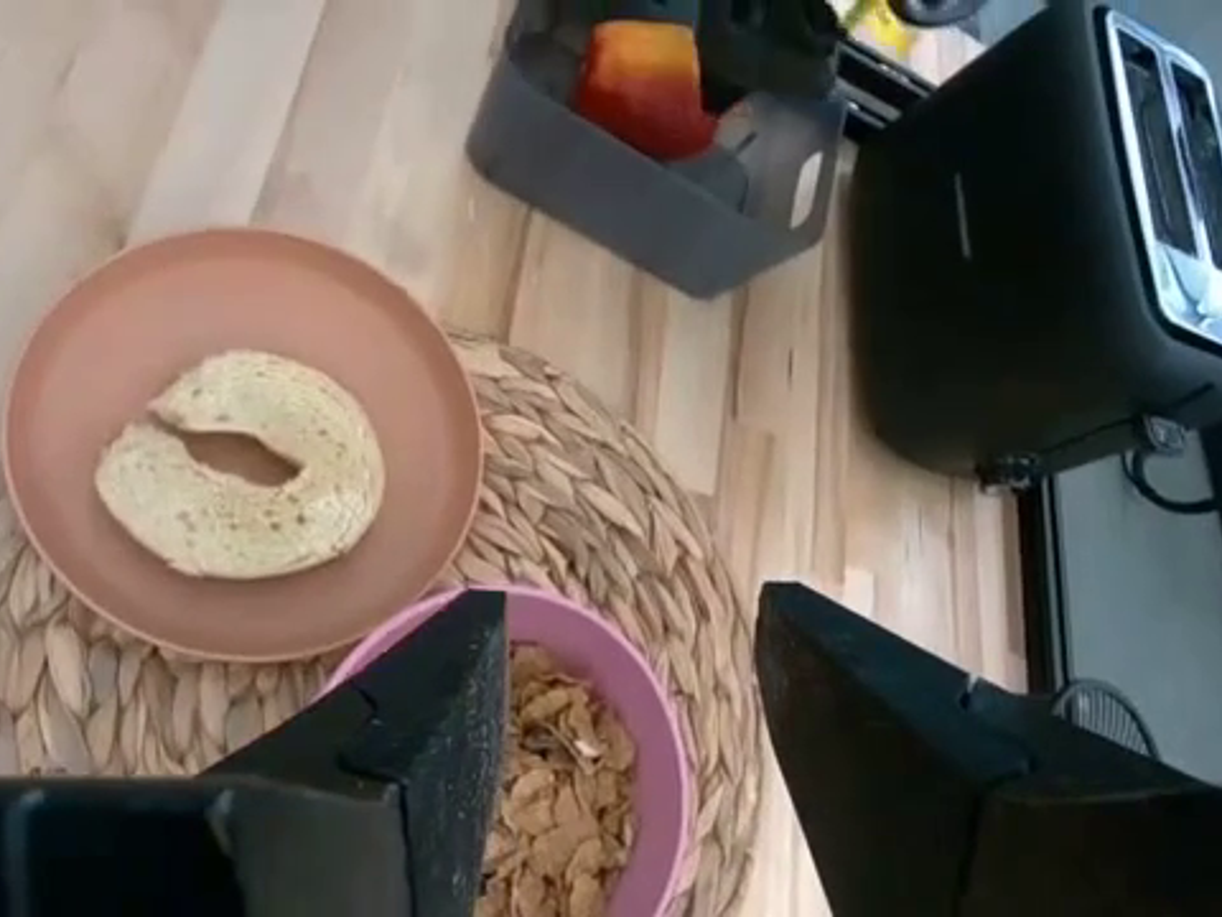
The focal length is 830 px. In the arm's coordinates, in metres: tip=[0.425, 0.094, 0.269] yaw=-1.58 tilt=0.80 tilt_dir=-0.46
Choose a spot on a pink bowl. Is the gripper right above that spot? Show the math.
Pink bowl: at (558, 762)
Where the gripper would land: (320, 711)
Offset right in the image ≈ 0.084 m
Offset up in the image ≈ -0.020 m
Image right, in the arm's axes = (cos(yaw), sin(yaw)) = (cos(-1.58), sin(-1.58)) = (-0.009, -1.000)
Image up, in the arm's axes = (-sin(yaw), cos(yaw)) = (1.000, -0.009)
Move = offset right * image right + offset up * image up = 0.084 * (-0.009, -1.000) + (-0.020) * (1.000, -0.009) = (-0.021, -0.084) m
New position = tip + move = (0.425, 0.094) + (-0.021, -0.084) = (0.404, 0.010) m
Distance to move = sqrt((-0.021)^2 + (-0.084)^2) = 0.087 m
Lined up (within 0.02 m)? 0.087 >= 0.02, so no
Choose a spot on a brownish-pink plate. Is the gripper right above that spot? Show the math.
Brownish-pink plate: at (243, 620)
Where the gripper would land: (320, 711)
Offset right in the image ≈ -0.035 m
Offset up in the image ≈ 0.034 m
Image right, in the arm's axes = (cos(yaw), sin(yaw)) = (cos(-1.58), sin(-1.58)) = (-0.009, -1.000)
Image up, in the arm's axes = (-sin(yaw), cos(yaw)) = (1.000, -0.009)
Move = offset right * image right + offset up * image up = -0.035 * (-0.009, -1.000) + 0.034 * (1.000, -0.009) = (0.034, 0.035) m
New position = tip + move = (0.425, 0.094) + (0.034, 0.035) = (0.459, 0.129) m
Distance to move = sqrt(0.034^2 + 0.035^2) = 0.049 m
Lined up (within 0.02 m)? 0.049 >= 0.02, so no
